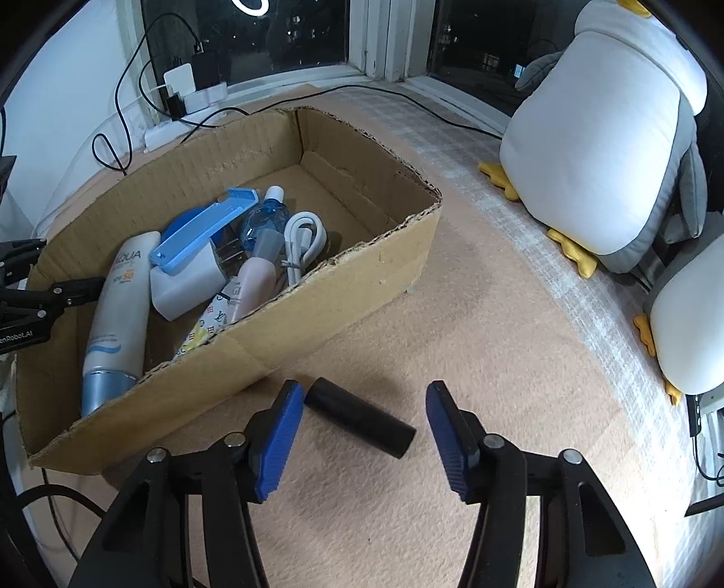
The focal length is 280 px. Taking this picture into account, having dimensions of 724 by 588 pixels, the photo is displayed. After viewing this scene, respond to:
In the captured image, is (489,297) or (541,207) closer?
(489,297)

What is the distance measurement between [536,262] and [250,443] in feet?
0.71

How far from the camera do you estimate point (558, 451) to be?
0.12 meters

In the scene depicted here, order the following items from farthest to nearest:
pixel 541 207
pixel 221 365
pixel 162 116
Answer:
pixel 162 116
pixel 541 207
pixel 221 365

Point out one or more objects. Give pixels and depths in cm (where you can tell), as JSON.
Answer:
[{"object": "tan mat", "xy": [497, 362], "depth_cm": 14.6}, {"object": "coiled white cable", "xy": [305, 239]}, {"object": "black cylinder", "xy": [359, 418], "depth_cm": 11.7}, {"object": "clear blue bottle", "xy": [264, 221]}]

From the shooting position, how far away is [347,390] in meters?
0.14

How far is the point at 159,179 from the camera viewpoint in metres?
0.15

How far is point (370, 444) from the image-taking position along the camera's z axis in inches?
4.65

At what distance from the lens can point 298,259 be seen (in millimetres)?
143

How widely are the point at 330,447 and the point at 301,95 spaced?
0.47 meters

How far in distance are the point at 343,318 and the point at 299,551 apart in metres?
0.12

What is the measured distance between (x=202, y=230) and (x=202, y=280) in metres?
0.03

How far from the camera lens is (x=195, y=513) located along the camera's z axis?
9.9 centimetres

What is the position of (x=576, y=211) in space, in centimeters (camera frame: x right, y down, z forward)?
(16.6, -8.0, 15.9)

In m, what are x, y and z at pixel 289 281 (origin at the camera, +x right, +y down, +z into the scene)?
(-0.037, -0.017, 0.136)

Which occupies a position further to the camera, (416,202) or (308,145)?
(308,145)

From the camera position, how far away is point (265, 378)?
136mm

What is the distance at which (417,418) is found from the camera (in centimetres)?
13.1
